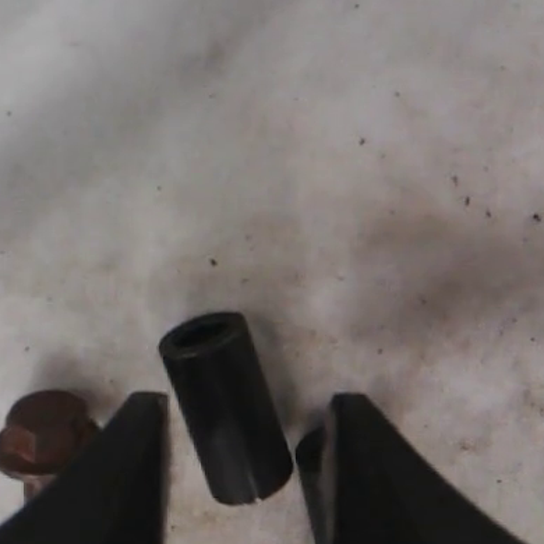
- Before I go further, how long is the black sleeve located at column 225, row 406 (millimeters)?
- Roughly 37 millimeters at its longest.
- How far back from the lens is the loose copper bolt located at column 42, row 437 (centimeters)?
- The depth is 12.8 centimeters.
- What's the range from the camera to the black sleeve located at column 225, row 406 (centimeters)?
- It's roughly 12.9 centimeters from the lens.
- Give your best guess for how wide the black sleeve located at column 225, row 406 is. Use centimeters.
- Probably around 1.7 centimeters.
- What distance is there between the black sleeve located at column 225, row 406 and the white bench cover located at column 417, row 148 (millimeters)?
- I'd say 62 millimeters.
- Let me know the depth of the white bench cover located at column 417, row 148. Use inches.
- Estimated at 5.3 inches.
